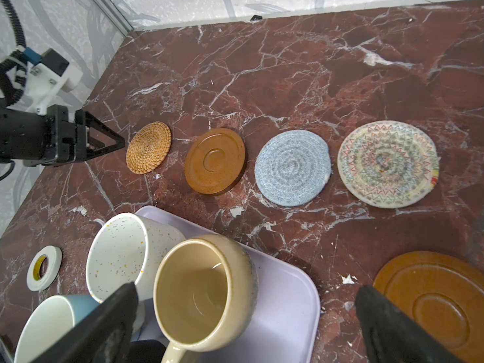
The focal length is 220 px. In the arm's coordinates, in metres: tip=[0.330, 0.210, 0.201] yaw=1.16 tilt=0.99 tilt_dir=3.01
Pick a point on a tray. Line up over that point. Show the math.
Tray: pixel (278, 336)
Spot straight below the gripper: (303, 289)
Error right in the image ≈ -0.033 m
Error up in the image ≈ -0.043 m
Image right, in the arm's axes = (cos(yaw), sin(yaw)) = (cos(1.16), sin(1.16)) = (0.399, 0.917)
Image up, in the arm's axes = (-sin(yaw), cos(yaw)) = (-0.917, 0.399)
Move = error right × image right + error up × image up = -0.033 × (0.399, 0.917) + (-0.043) × (-0.917, 0.399) = (0.026, -0.047) m
New position = tip + move = (0.330, 0.210) + (0.026, -0.047) = (0.356, 0.163) m
Distance to move = √(0.026² + (-0.047)²) = 0.054 m
Lined up before the move (within 0.02 m)? 0.054 ≥ 0.02, so no
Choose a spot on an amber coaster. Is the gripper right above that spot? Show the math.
Amber coaster: pixel (215, 160)
Spot straight below the gripper: (303, 289)
Error right in the image ≈ -0.118 m
Error up in the image ≈ 0.176 m
Image right, in the arm's axes = (cos(yaw), sin(yaw)) = (cos(1.16), sin(1.16)) = (0.399, 0.917)
Image up, in the arm's axes = (-sin(yaw), cos(yaw)) = (-0.917, 0.399)
Move = error right × image right + error up × image up = -0.118 × (0.399, 0.917) + 0.176 × (-0.917, 0.399) = (-0.208, -0.038) m
New position = tip + move = (0.330, 0.210) + (-0.208, -0.038) = (0.122, 0.172) m
Distance to move = √((-0.208)² + (-0.038)²) = 0.211 m
Lined up (within 0.02 m)? 0.211 ≥ 0.02, so no
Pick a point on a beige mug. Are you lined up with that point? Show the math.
Beige mug: pixel (206, 280)
Spot straight below the gripper: (303, 289)
Error right in the image ≈ -0.111 m
Error up in the image ≈ 0.010 m
Image right, in the arm's axes = (cos(yaw), sin(yaw)) = (cos(1.16), sin(1.16)) = (0.399, 0.917)
Image up, in the arm's axes = (-sin(yaw), cos(yaw)) = (-0.917, 0.399)
Move = error right × image right + error up × image up = -0.111 × (0.399, 0.917) + 0.010 × (-0.917, 0.399) = (-0.053, -0.098) m
New position = tip + move = (0.330, 0.210) + (-0.053, -0.098) = (0.277, 0.112) m
Distance to move = √((-0.053)² + (-0.098)²) = 0.111 m
Lined up (within 0.02 m)? 0.111 ≥ 0.02, so no
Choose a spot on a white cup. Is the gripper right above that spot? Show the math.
White cup: pixel (132, 244)
Spot straight below the gripper: (303, 289)
Error right in the image ≈ -0.219 m
Error up in the image ≈ 0.053 m
Image right, in the arm's axes = (cos(yaw), sin(yaw)) = (cos(1.16), sin(1.16)) = (0.399, 0.917)
Image up, in the arm's axes = (-sin(yaw), cos(yaw)) = (-0.917, 0.399)
Move = error right × image right + error up × image up = -0.219 × (0.399, 0.917) + 0.053 × (-0.917, 0.399) = (-0.136, -0.180) m
New position = tip + move = (0.330, 0.210) + (-0.136, -0.180) = (0.194, 0.030) m
Distance to move = √((-0.136)² + (-0.180)²) = 0.226 m
Lined up (within 0.02 m)? 0.226 ≥ 0.02, so no
